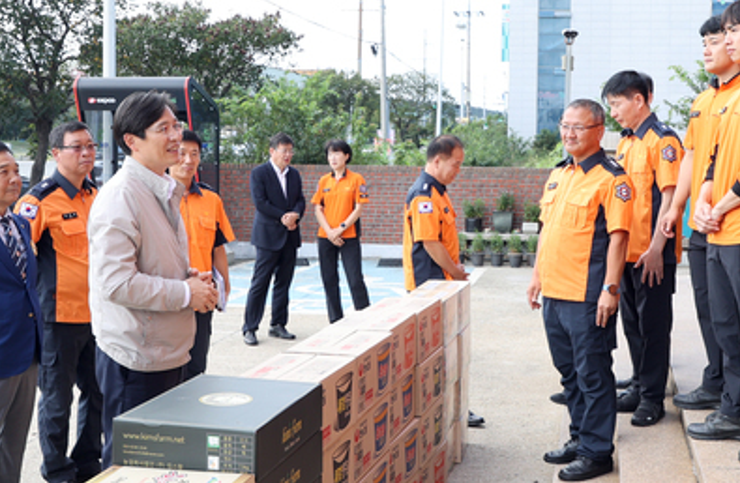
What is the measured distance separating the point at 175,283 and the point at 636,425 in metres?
2.92

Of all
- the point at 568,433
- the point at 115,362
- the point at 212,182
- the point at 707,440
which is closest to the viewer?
the point at 115,362

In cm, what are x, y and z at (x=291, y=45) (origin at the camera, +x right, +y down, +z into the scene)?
(-260, -654, 3097)

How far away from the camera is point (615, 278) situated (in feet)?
14.5

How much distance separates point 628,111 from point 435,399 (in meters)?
2.22

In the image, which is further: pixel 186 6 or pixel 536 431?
pixel 186 6

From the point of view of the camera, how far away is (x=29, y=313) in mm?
4057

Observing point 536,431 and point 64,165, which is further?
point 536,431

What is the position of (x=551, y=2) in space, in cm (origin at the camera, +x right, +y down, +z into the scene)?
(1029, -1351, 5150)

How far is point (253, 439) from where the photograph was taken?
2367 mm

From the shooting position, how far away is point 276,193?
339 inches

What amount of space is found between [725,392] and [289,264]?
490 centimetres

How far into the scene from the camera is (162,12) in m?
28.3

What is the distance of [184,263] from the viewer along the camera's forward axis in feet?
12.7

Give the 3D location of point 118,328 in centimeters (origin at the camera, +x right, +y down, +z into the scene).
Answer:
(-97, 34, 367)

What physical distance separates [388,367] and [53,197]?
201cm

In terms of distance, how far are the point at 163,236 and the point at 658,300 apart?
9.70 feet

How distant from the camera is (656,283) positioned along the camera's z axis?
5232 millimetres

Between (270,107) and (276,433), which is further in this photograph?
(270,107)

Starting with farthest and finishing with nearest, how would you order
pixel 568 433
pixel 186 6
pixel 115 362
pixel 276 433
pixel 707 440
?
pixel 186 6 > pixel 568 433 > pixel 707 440 > pixel 115 362 > pixel 276 433

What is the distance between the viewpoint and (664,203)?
5460 millimetres

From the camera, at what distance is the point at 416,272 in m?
6.12

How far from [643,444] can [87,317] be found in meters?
2.95
